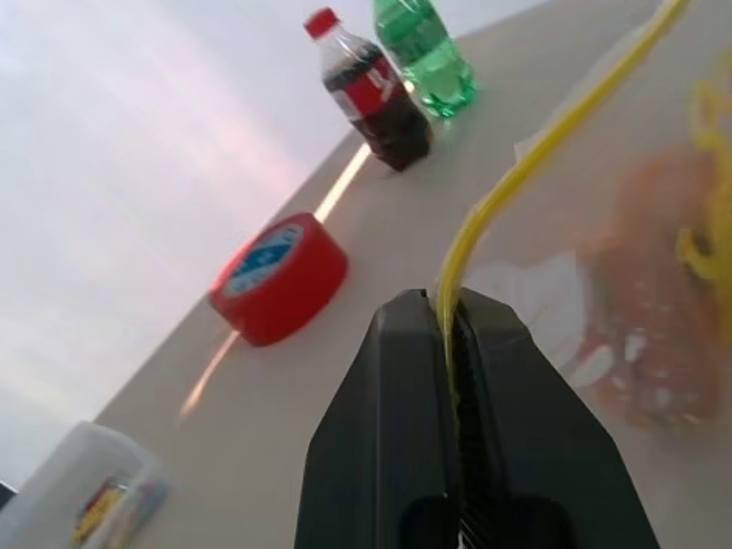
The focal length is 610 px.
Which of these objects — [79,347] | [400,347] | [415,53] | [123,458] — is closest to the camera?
[400,347]

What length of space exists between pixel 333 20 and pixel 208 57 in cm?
35.7

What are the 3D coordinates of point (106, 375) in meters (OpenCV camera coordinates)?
(-0.313, 0.121, 0.743)

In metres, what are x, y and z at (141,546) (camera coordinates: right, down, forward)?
(-0.132, 0.161, 0.365)

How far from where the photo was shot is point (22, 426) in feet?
2.299

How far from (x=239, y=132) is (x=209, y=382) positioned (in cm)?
44.8

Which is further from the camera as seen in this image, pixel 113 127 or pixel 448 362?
pixel 113 127

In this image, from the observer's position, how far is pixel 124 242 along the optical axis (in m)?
0.753

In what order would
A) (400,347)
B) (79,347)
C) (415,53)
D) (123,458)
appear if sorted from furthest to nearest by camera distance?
(79,347) → (415,53) → (123,458) → (400,347)

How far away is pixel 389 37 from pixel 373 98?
0.254ft

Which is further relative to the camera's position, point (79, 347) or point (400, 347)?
point (79, 347)

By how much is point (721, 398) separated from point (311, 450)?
18.6 cm

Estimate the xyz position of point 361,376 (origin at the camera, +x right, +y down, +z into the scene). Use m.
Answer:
(-0.001, 0.012, 0.074)

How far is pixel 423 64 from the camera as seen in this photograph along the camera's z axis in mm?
561

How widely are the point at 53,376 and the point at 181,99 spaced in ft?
1.224

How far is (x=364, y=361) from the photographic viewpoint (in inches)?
3.00

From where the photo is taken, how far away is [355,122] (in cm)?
53.7

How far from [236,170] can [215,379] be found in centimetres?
41.7

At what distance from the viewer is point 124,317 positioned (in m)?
0.754

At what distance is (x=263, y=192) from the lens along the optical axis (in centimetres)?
85.2

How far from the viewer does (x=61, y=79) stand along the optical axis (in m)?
0.711

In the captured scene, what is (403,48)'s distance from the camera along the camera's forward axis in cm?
55.2
